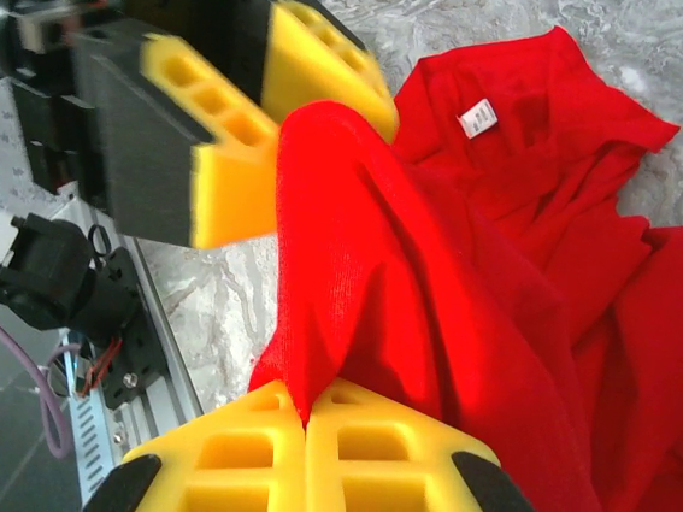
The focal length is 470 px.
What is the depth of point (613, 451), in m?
0.225
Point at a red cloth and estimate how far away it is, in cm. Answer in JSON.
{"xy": [346, 295], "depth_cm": 8.5}
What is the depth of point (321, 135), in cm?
9.4
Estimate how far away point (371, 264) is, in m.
0.087
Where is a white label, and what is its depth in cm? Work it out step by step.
Location: (476, 117)
Opposite edges: (463, 127), (492, 109)
Apparent span = sqrt((492 - 463)^2 + (127 - 109)^2) = 34 px
True span: about 2.9 cm
Distance from the camera = focal length * true span / apparent span = 470 * 2.9 / 34 = 40.1 cm
